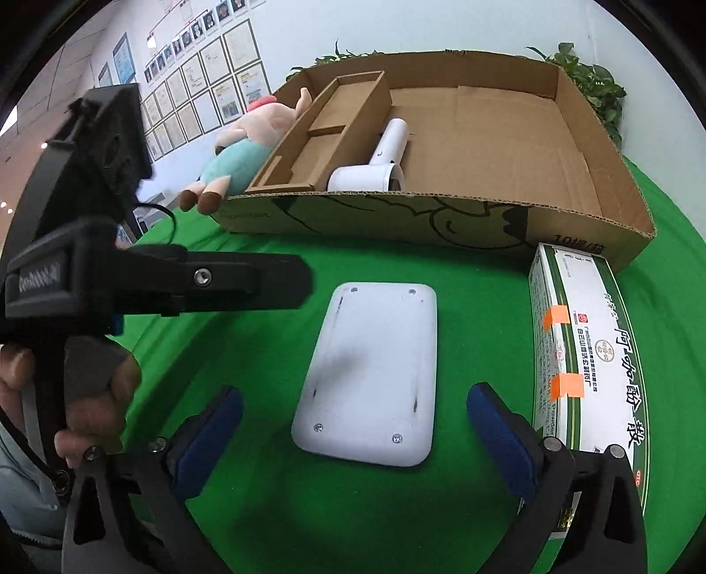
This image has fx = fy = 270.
Operator: How far from the camera would you say pixel 427,154 is, in mm? Use a full sentence.
Robot: Pixel 427,154 is at a depth of 266 millimeters.
Operator: If you measured straight from pixel 502,329 to pixel 426,129 with a ruler, what would you get, in mm? Use a full sentence.
Robot: The real-world distance between pixel 502,329 and pixel 426,129 is approximately 273 millimeters.
Operator: How far does the camera sit from pixel 551,168, in mm? Use a full sentence.
Robot: Looking through the camera, pixel 551,168 is about 210 millimeters away.
Operator: Using depth, how far is pixel 551,168 from pixel 473,314, in mm? Use a full sentence.
Robot: distance from pixel 551,168 to pixel 473,314 is roughly 210 millimeters
Operator: What's the depth to pixel 392,357, in mm? Use a full sentence.
Robot: Along the camera's viewing axis, pixel 392,357 is 135 millimeters out.
Operator: How far into the scene is pixel 473,314, counting from the camera, in mm? Use a full sentence.
Robot: From where the picture was taken, pixel 473,314 is about 173 millimeters away.
